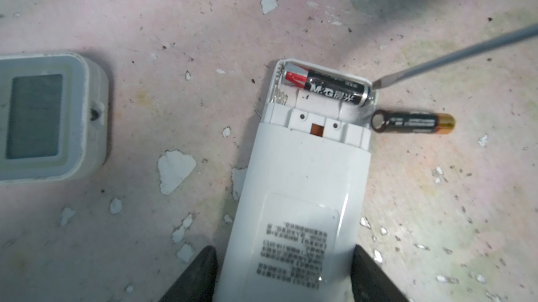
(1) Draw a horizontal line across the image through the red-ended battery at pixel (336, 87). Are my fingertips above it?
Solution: No.
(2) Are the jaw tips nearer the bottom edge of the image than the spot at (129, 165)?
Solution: Yes.
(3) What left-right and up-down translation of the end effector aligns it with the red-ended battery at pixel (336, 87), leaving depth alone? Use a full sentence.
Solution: In the plane normal to the approach direction, the tool must move to align with the red-ended battery at pixel (336, 87) by 2.6 centimeters right and 6.4 centimeters up.
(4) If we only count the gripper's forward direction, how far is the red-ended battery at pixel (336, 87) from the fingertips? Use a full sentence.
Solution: Moving straight along its axis, the tool tip reaches the level of the red-ended battery at pixel (336, 87) after 3.0 centimeters.
